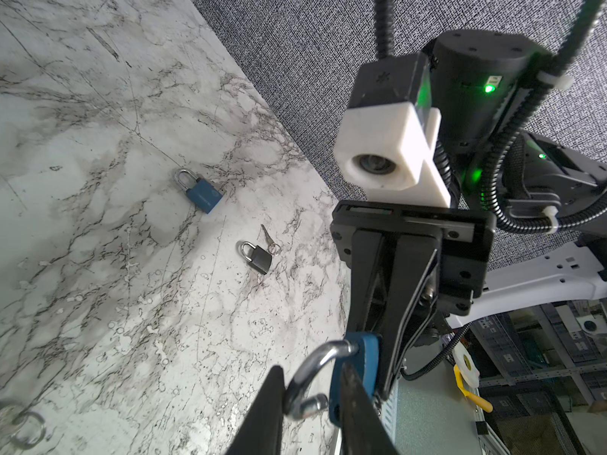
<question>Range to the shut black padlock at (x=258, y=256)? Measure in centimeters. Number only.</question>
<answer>36.3</answer>
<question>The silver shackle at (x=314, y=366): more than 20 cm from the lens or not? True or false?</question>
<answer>False.</answer>
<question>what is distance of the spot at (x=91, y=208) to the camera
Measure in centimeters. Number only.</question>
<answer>25.3</answer>
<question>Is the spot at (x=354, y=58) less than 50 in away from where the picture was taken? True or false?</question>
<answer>True.</answer>
